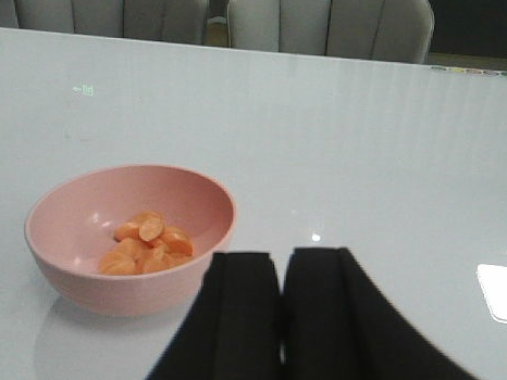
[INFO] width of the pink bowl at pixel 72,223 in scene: 12 centimeters.
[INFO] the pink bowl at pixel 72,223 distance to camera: 39 centimeters.
